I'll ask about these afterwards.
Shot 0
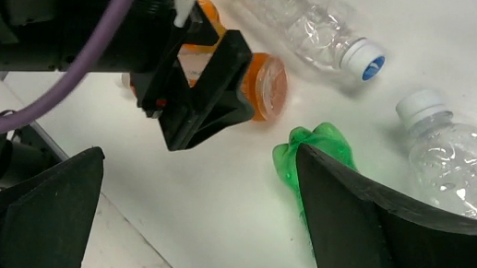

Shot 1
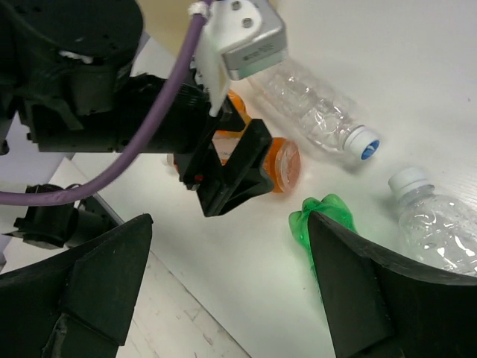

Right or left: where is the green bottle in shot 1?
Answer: right
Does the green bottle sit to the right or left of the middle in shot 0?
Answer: right
